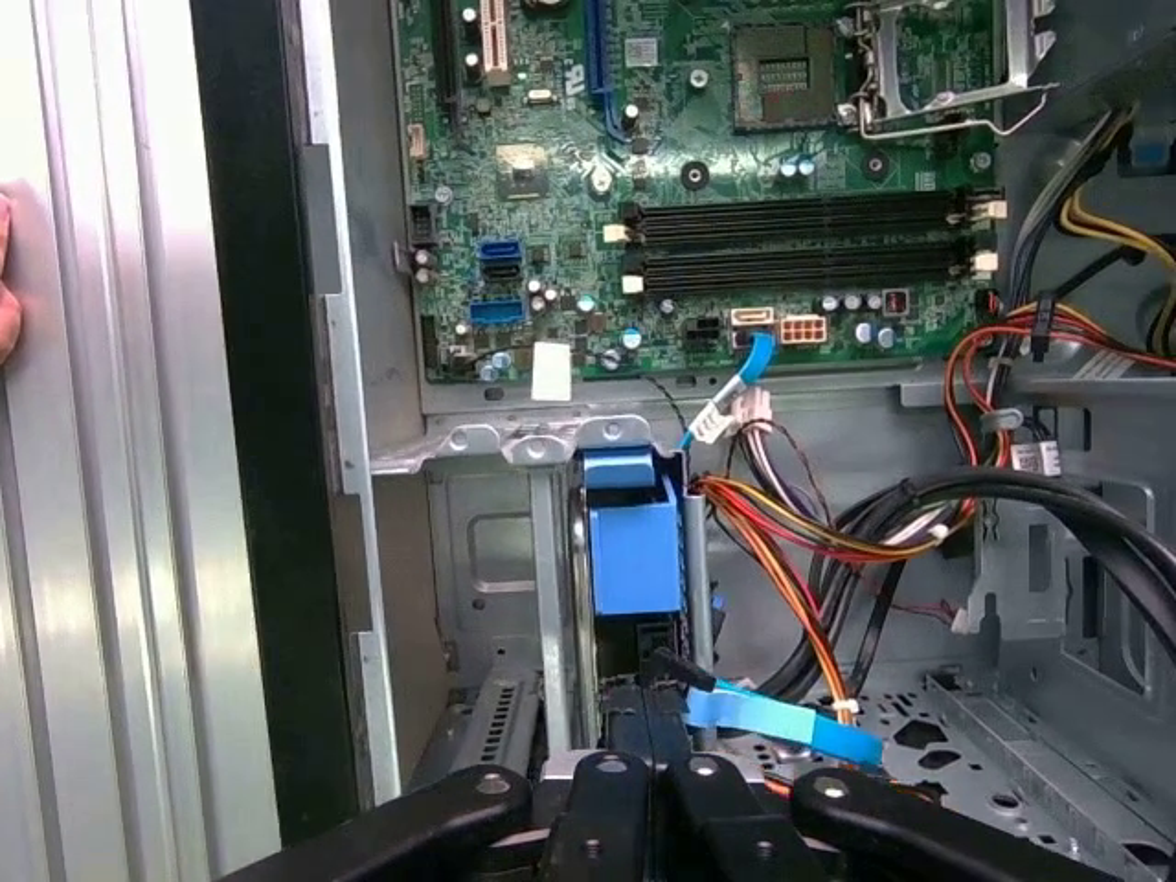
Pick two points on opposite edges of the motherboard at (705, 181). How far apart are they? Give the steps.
Physical size ≈ 24.9 cm
Endpoints: (410, 192), (994, 171)
Size in pixels = √((994 - 410)² + (192 - 171)²) = 584 px
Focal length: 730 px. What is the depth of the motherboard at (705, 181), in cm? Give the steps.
Depth = focal length · physical size / size in pixels = 730 · 24.9 / 584 = 31.1 cm
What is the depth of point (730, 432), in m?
0.319
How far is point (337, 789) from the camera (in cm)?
16.7
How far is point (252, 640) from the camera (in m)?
0.349
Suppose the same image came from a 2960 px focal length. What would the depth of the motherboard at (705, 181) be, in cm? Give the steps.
Depth = focal length · physical size / size in pixels = 2960 · 24.9 / 584 = 126.2 cm
